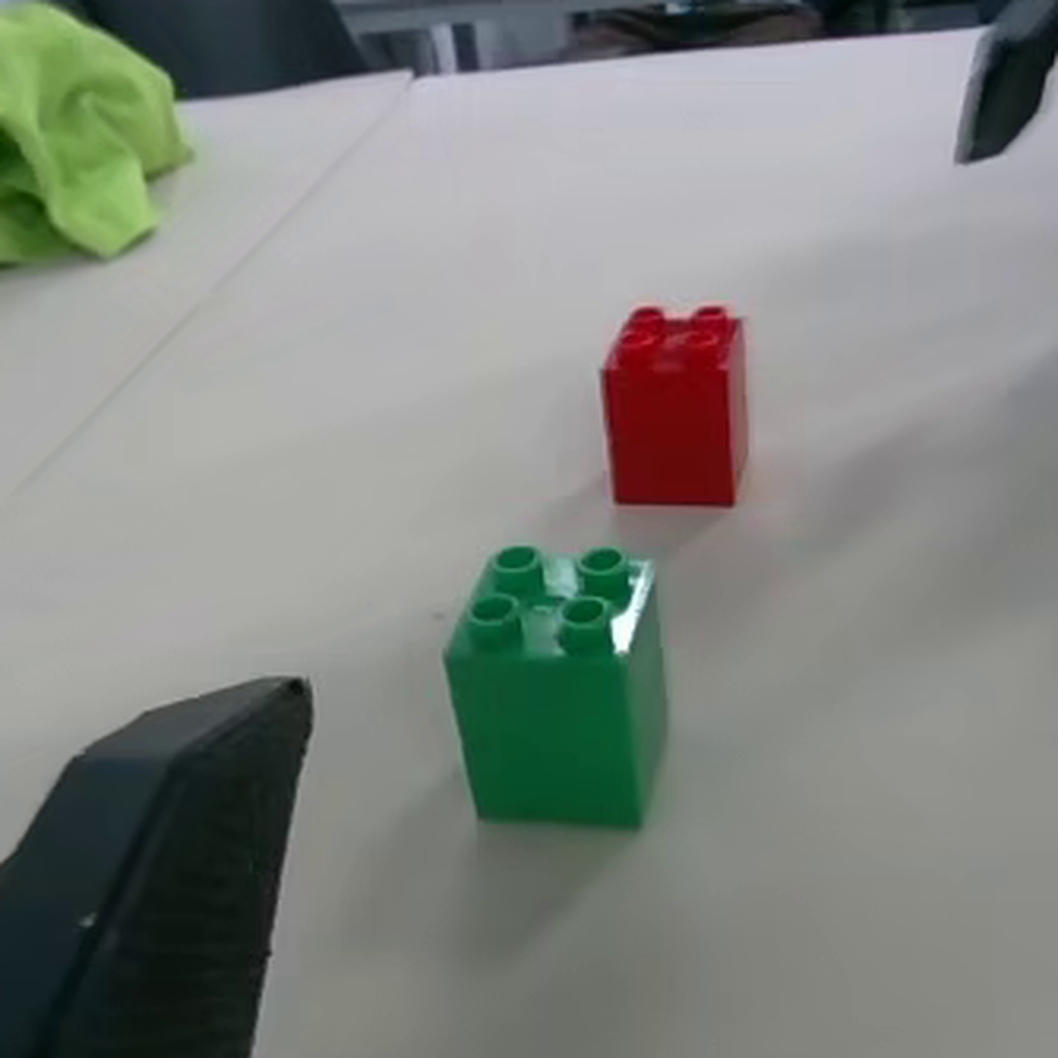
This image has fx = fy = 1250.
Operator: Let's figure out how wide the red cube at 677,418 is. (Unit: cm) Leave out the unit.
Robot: 3.4
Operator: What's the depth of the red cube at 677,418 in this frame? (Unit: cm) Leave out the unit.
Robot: 30.9
